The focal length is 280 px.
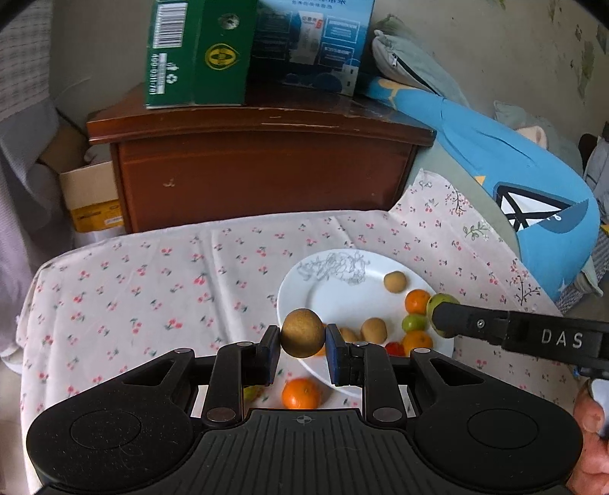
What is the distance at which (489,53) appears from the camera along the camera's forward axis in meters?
0.672

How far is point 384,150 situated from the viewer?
402mm

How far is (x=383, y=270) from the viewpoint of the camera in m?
0.358

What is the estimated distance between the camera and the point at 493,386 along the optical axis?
0.063 meters

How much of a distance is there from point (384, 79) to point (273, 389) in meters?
0.617

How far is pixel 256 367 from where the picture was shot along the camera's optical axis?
0.101 m

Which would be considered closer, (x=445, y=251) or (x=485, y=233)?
(x=485, y=233)

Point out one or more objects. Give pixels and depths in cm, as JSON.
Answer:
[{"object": "wooden cabinet", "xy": [259, 171], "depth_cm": 35.7}, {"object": "white plate", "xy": [323, 293], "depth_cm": 32.0}, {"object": "cherry-print cloth", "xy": [152, 273], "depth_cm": 29.9}, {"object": "round brown fruit", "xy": [303, 333], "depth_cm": 13.6}]

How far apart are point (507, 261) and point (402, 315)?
168 millimetres

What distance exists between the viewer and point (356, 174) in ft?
1.372

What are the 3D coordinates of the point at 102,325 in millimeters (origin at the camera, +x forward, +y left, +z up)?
(235, 210, -64)

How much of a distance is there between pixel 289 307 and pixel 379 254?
17.5 centimetres

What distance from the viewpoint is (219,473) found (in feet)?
0.137

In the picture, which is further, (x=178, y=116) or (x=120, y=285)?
(x=120, y=285)

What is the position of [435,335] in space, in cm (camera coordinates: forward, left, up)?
(28.9, -14.6, -8.1)

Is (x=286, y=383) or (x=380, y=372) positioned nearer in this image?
(x=380, y=372)

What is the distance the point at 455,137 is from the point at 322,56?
0.299 m

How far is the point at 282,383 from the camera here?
0.236 metres
